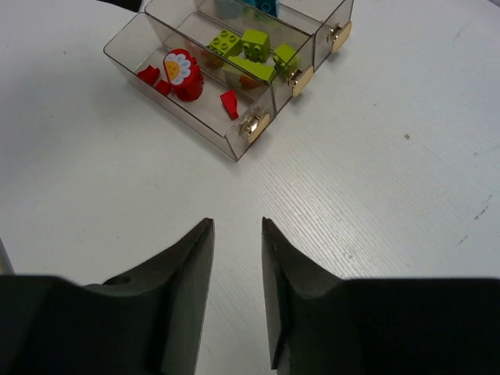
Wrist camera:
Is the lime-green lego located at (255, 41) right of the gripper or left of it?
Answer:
right
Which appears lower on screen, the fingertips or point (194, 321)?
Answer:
point (194, 321)
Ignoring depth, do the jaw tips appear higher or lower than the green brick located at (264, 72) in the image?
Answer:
lower
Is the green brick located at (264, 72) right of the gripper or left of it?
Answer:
right
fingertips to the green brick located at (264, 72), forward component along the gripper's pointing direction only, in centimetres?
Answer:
27.1 centimetres
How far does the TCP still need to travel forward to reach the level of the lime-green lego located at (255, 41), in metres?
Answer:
0.318 metres
